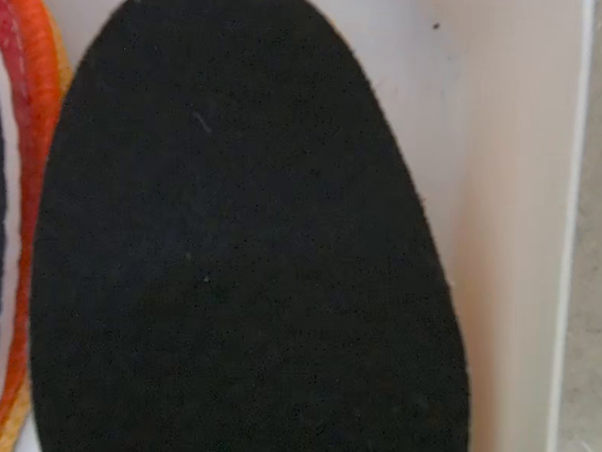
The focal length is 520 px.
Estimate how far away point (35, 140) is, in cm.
10.2
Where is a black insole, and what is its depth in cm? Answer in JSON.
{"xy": [249, 378], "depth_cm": 9.2}
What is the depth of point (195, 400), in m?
0.091
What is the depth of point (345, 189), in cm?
9.4
